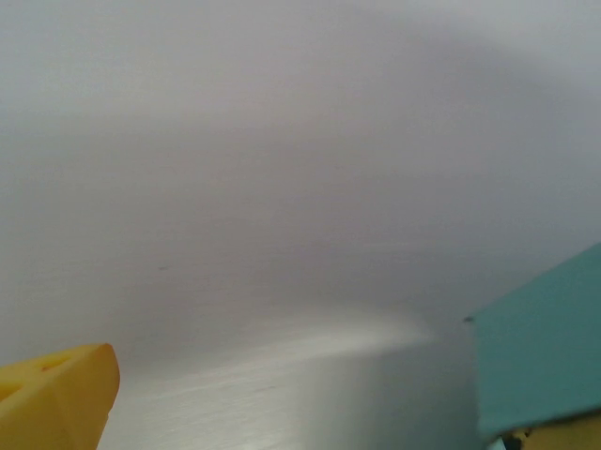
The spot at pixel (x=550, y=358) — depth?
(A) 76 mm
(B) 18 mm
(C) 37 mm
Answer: A
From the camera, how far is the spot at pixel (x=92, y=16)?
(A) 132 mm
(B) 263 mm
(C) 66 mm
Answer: A
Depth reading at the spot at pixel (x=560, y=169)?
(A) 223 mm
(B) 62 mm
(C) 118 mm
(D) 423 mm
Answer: A
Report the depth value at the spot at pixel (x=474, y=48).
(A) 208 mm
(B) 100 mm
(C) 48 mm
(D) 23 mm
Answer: A
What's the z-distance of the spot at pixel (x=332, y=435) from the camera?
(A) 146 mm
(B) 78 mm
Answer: A
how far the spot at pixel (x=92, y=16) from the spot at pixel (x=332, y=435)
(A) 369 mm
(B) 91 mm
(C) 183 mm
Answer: C
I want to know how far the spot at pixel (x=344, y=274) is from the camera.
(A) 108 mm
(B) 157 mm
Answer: B
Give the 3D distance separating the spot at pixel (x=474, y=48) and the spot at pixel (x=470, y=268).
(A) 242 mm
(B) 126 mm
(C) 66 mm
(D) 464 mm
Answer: B
